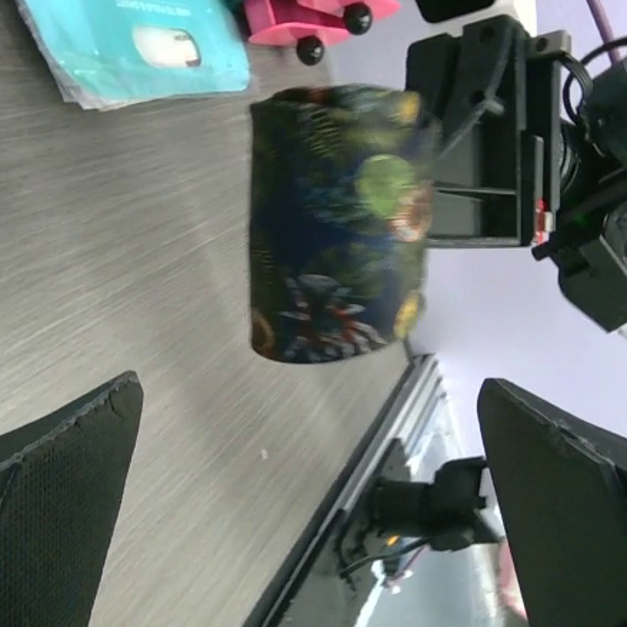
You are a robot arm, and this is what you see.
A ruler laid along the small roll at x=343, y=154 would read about 7.5 centimetres.
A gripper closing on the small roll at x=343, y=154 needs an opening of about 5.2 centimetres.
